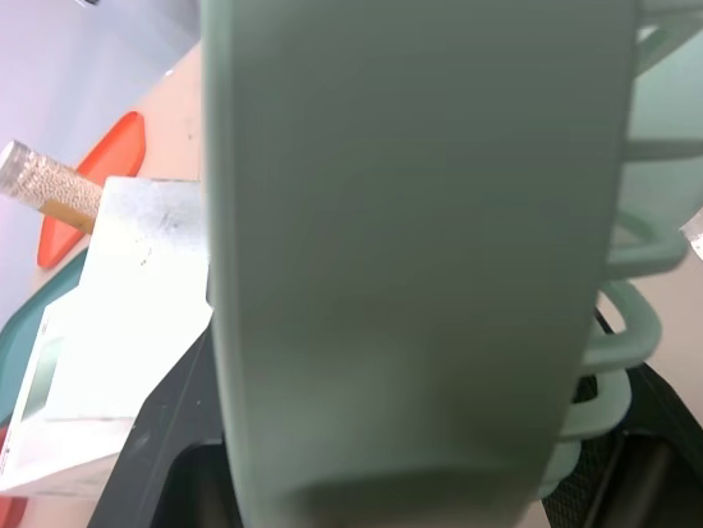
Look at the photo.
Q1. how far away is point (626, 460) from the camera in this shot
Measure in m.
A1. 0.062 metres

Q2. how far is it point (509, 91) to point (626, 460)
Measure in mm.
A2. 48 millimetres

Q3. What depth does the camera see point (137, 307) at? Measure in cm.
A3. 24.2 centimetres

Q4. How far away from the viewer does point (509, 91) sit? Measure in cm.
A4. 5.2 centimetres

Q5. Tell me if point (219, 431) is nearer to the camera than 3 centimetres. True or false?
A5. false

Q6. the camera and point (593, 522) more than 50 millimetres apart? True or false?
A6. true

